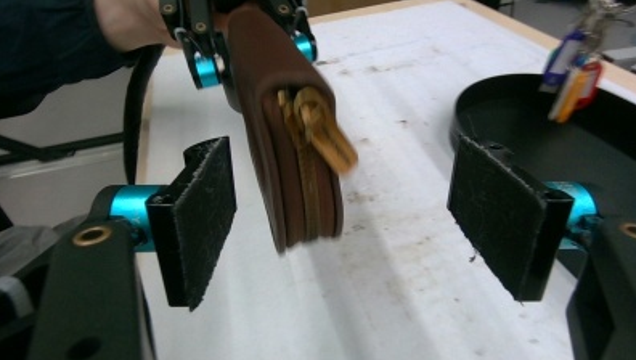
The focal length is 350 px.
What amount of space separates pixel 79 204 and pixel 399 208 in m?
1.300

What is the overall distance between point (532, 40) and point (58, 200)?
4.810ft

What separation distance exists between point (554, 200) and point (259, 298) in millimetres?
195

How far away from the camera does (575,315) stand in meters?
0.071

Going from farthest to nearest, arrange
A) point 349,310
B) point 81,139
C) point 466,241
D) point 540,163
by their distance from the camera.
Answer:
point 81,139 → point 540,163 → point 466,241 → point 349,310

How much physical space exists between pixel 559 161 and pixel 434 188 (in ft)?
0.380

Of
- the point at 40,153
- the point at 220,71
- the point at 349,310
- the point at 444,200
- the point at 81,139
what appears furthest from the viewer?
the point at 81,139

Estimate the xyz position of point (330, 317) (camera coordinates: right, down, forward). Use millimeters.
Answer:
(7, 85, 217)

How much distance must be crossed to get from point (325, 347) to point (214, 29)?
19.3cm

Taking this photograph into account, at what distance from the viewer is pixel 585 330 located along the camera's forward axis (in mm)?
67

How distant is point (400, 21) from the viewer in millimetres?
555

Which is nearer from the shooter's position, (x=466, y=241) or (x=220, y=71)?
(x=220, y=71)

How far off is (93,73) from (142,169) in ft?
0.331

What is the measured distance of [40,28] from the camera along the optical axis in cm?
29.4

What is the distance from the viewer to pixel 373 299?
223 millimetres

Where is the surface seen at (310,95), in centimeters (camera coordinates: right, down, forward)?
(-0.2, -2.5, 10.2)

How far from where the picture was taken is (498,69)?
1.396 feet

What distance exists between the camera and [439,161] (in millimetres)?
313

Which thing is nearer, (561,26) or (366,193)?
(366,193)

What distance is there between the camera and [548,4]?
2309mm

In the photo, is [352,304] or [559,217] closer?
[559,217]

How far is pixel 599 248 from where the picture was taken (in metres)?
0.067

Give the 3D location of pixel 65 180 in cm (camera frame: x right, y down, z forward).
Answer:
(-96.2, 0.3, 130.9)
